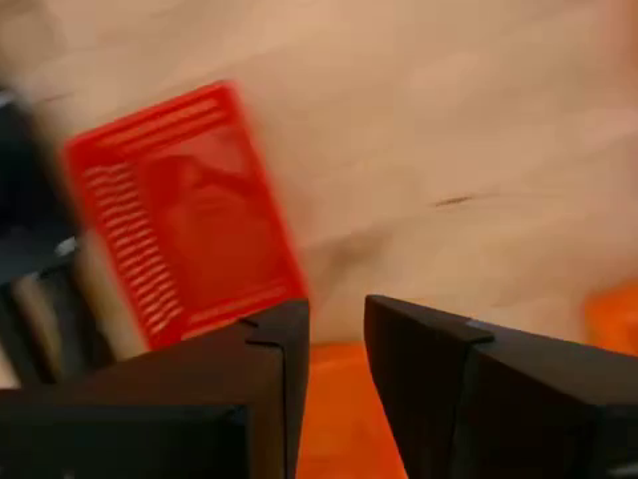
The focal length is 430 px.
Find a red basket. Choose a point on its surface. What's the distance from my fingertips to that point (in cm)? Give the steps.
Where the fingertips would meet: at (329, 318), depth ≈ 11.0 cm
Red basket: at (168, 168), depth ≈ 30.5 cm
Ahead = object depth - fingertip depth = 30.5 - 11.0 = 19.5 cm
Right of the fingertips ≈ -9.7 cm
Down from the fingertips ≈ -7.2 cm
Total distance = sqrt(ahead^2 + right^2 + down^2) = sqrt(19.5^2 + (-9.7)^2 + (-7.2)^2) = 22.9 cm
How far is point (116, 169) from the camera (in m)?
0.29
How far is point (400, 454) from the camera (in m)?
0.08
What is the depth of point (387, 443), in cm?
33.4
